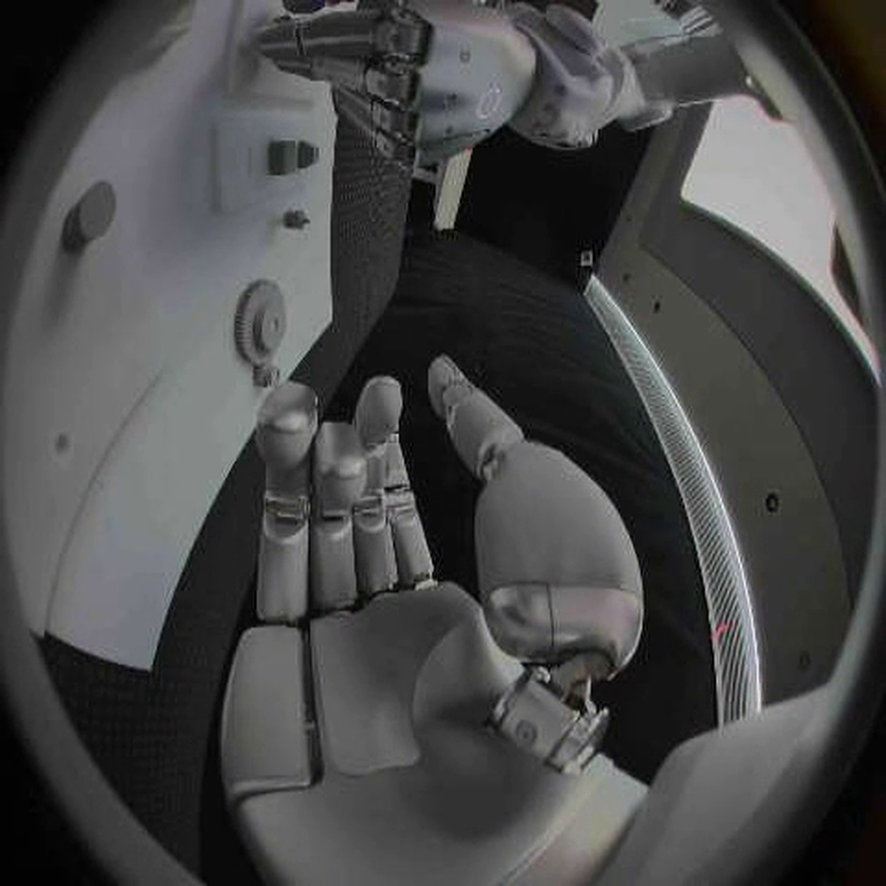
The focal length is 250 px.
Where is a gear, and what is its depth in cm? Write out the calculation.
Location: (259, 322)
Edges: (260, 283), (260, 366)
Span in pixels = 366 - 283 = 83 px
Physical span ~ 6.0 cm
Depth = focal length * physical span / span in pixels = 250 * 6.0 / 83 = 18.1 cm
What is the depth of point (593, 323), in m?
1.98
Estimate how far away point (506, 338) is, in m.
1.34
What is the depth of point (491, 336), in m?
1.31
